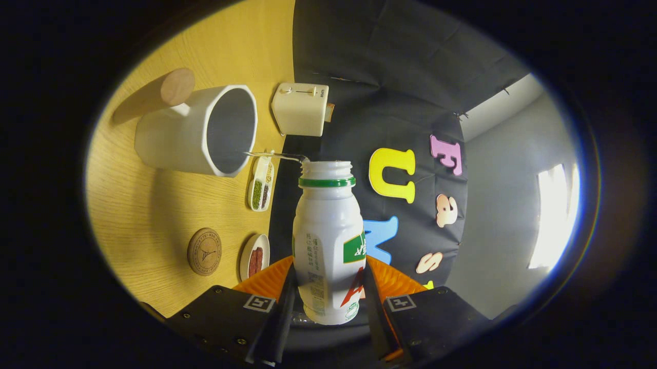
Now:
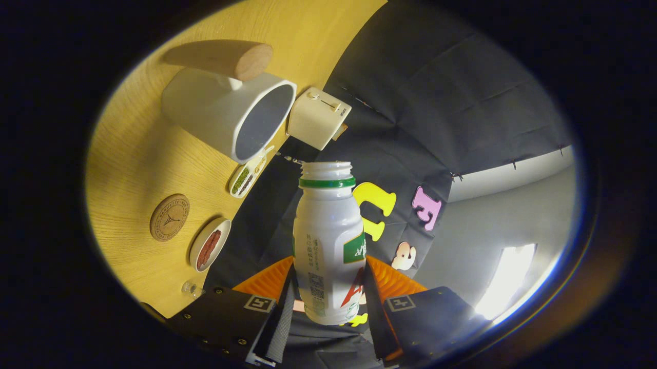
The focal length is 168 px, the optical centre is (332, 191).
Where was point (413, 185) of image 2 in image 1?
[424, 136]
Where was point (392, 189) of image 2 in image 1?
[406, 146]
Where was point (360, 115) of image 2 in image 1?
[343, 90]
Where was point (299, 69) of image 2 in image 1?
[257, 72]
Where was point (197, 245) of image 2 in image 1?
[243, 268]
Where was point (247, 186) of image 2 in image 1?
[266, 197]
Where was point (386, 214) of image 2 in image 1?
[411, 173]
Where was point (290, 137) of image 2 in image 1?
[287, 136]
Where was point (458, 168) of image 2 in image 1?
[458, 107]
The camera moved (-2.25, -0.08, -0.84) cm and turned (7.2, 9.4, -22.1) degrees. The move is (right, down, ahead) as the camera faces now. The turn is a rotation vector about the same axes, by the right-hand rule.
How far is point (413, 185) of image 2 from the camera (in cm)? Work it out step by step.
In image 1: (424, 136)
Lens distortion: too large to triangulate
Depth by eye ~ 105.0 cm
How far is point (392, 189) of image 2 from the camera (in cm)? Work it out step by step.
In image 1: (406, 146)
Lens distortion: too large to triangulate
Depth by eye ~ 98.9 cm
